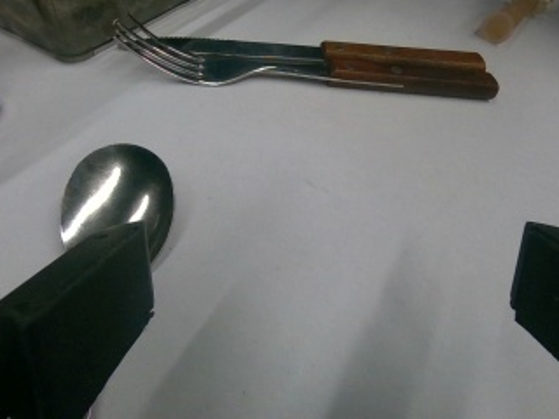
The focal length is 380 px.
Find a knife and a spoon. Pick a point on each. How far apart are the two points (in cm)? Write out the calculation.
Knife: at (395, 68), depth ≈ 20.6 cm
Spoon: at (121, 187), depth ≈ 12.5 cm
Offset across the image ≈ 13.2 cm
Depth offset = 20.6 - 12.5 = 8.1 cm
Total distance = sqrt(offset across the image^2 + depth offset^2) = sqrt(13.2^2 + 8.1^2) = 15.5 cm
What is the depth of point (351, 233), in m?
0.148
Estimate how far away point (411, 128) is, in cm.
19.3
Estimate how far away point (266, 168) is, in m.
0.162
